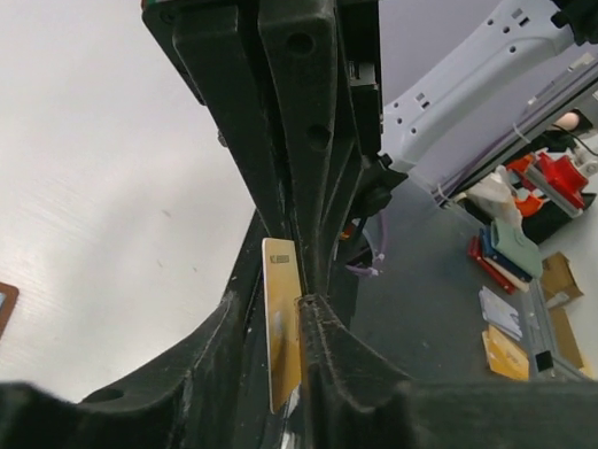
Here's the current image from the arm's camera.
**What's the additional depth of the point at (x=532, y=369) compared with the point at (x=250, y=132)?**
0.547 m

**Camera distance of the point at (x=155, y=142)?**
0.508 m

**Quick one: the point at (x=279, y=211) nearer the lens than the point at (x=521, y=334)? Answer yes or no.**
Yes

